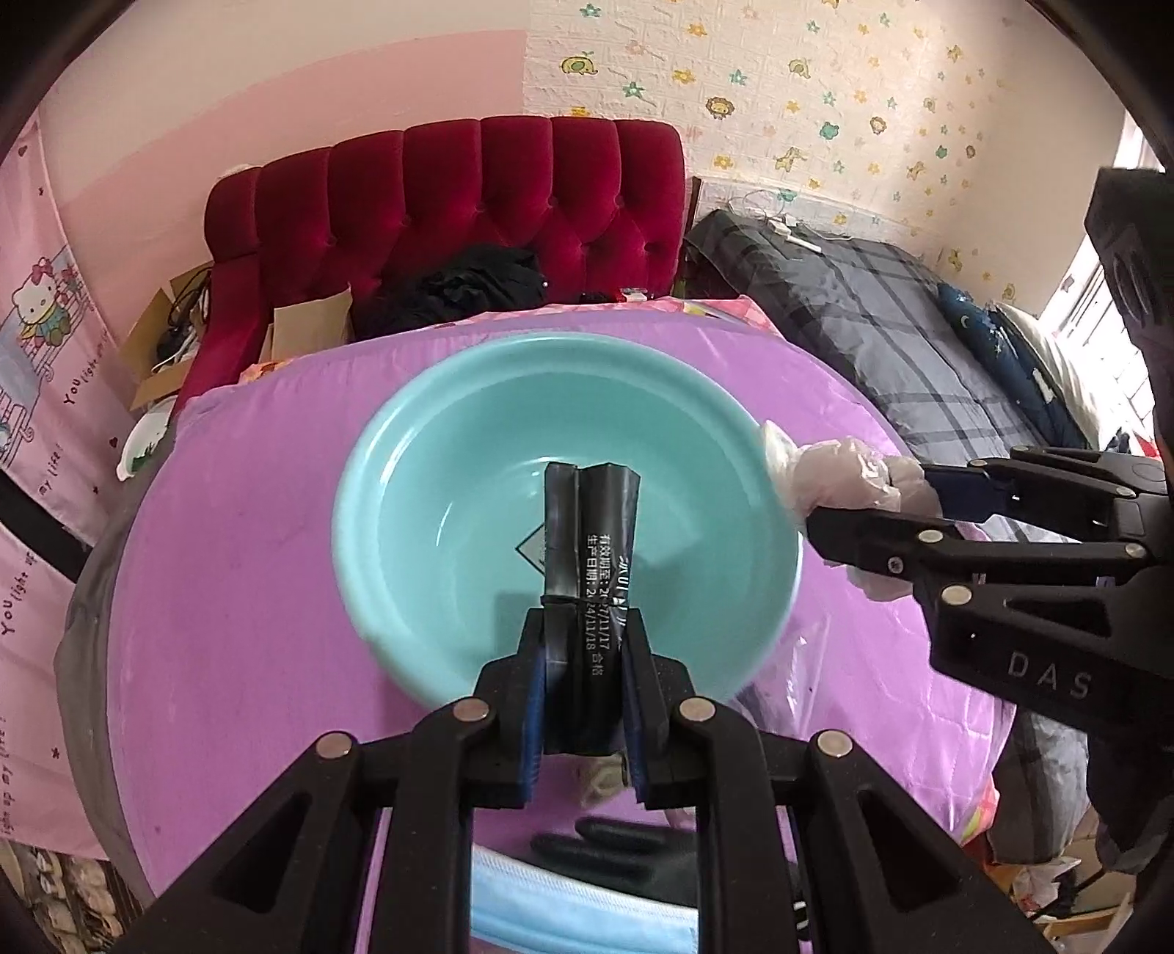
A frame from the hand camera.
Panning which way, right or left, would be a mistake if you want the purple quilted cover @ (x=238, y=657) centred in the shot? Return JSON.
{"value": "right"}
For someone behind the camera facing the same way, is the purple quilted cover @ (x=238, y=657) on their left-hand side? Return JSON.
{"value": "yes"}
